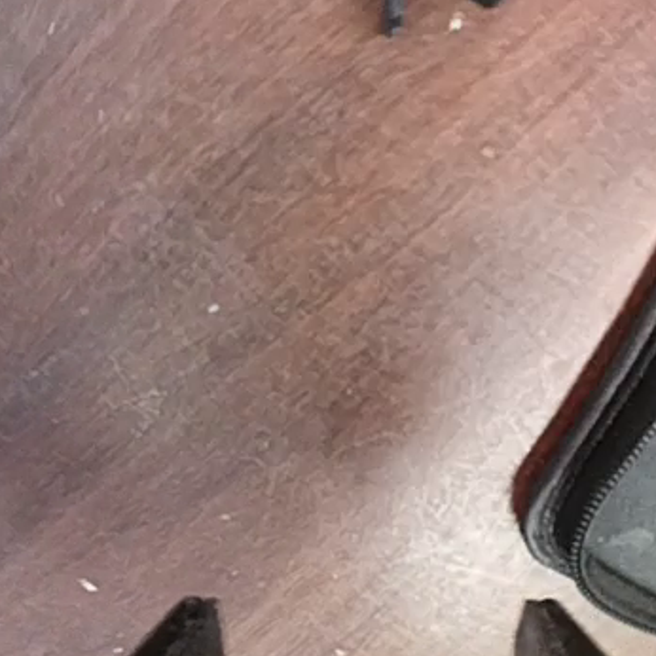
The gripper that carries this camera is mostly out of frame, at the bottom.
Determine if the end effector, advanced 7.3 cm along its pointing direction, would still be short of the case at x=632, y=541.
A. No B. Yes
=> A
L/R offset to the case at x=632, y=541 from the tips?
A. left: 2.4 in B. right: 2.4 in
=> B
